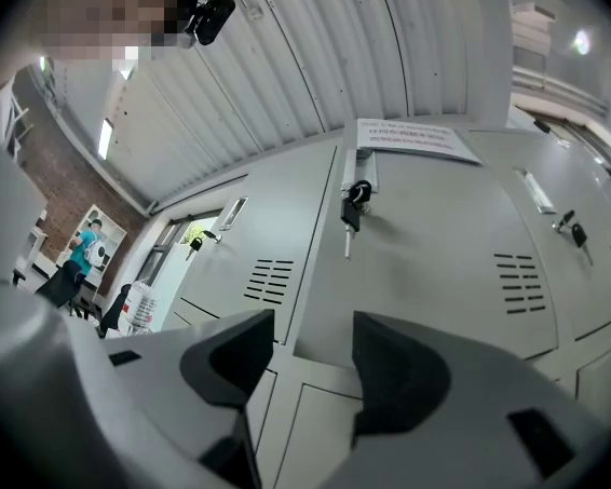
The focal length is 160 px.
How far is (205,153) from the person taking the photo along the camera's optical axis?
174.0 cm

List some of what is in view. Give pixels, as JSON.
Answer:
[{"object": "door", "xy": [439, 247]}]

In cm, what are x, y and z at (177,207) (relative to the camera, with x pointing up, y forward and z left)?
(65.0, 258.7, 241.7)

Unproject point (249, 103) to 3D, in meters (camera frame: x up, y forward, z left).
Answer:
(1.275, 1.140, 0.522)

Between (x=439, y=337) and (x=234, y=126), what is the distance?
1.975 metres

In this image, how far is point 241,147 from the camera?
1587 mm

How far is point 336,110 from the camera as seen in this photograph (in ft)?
3.551

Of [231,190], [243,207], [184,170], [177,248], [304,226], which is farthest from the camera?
[177,248]

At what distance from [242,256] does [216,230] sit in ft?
0.484

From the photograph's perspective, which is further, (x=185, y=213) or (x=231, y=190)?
(x=185, y=213)

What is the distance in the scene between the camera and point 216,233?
35.2cm

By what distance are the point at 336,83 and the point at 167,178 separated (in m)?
3.142

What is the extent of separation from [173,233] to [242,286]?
361.6cm

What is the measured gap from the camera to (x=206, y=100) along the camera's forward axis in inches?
44.25

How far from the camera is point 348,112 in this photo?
1068 millimetres

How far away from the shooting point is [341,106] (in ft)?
3.411

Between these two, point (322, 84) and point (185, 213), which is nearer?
point (322, 84)

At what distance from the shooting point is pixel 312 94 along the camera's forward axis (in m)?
0.999
